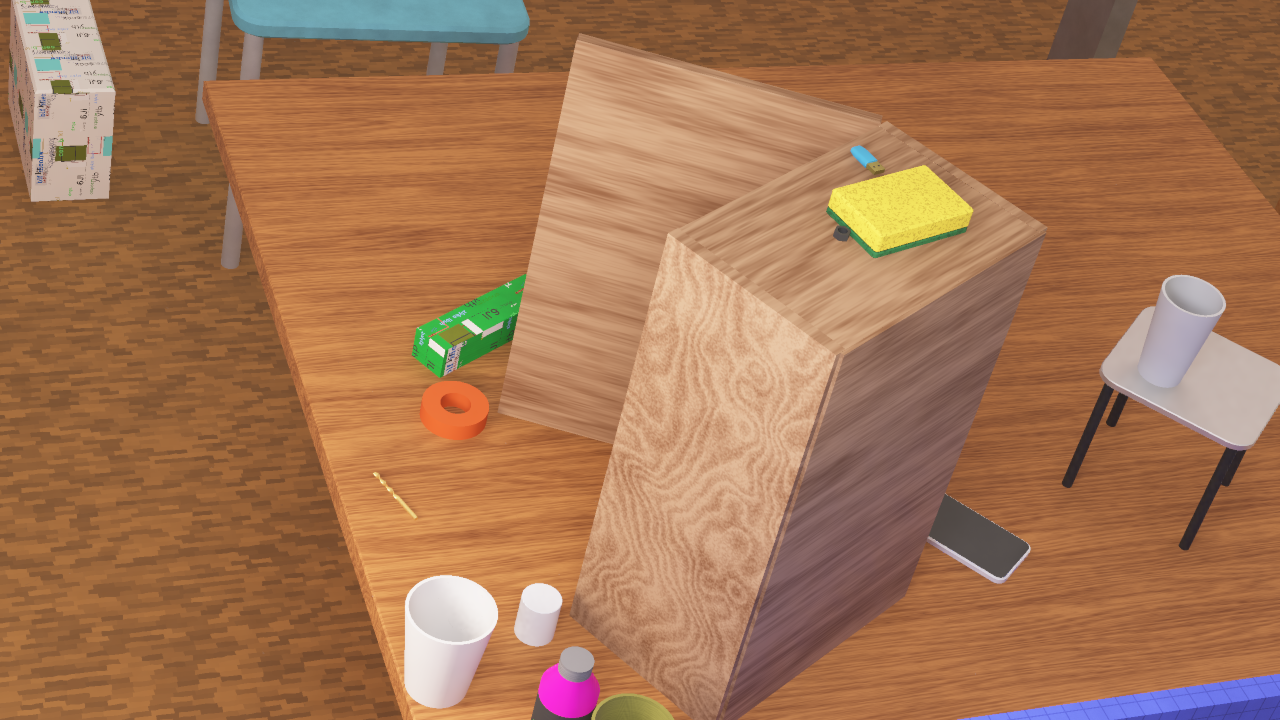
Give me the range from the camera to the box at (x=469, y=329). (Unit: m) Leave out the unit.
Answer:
2.45
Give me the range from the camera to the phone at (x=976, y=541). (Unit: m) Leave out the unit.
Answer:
2.41
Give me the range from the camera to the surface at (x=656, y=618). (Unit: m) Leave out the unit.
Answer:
2.14
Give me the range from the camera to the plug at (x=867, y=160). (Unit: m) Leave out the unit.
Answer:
2.06
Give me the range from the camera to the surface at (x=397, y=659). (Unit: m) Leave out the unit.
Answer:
2.14
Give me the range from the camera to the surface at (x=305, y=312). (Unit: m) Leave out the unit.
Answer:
2.48
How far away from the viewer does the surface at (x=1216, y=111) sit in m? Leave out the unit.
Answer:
4.57
